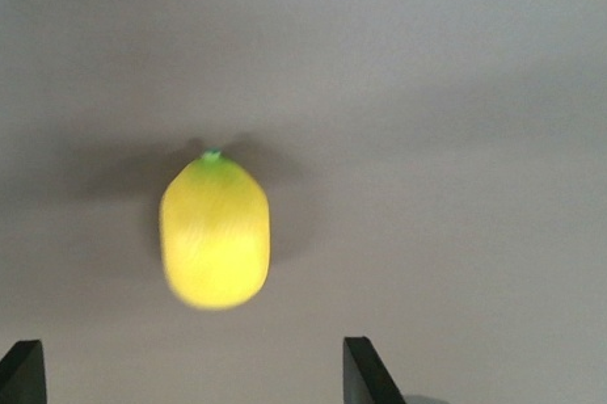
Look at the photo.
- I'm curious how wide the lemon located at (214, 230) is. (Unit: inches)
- 2.4 inches
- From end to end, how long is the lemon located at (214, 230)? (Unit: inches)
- 3.5 inches
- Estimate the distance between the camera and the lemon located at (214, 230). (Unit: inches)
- 10.4 inches
